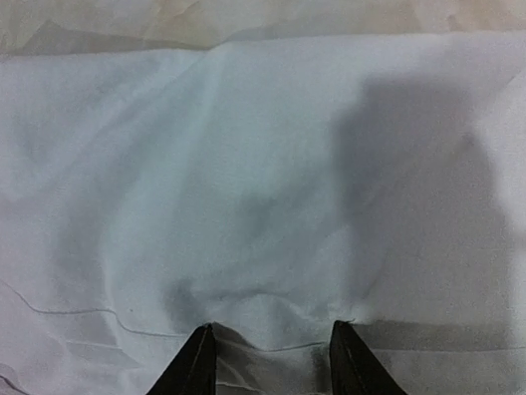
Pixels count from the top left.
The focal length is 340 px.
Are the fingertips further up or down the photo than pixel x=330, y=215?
Down.
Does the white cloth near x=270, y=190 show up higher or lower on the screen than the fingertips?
Higher.
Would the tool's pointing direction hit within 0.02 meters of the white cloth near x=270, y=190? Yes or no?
No.
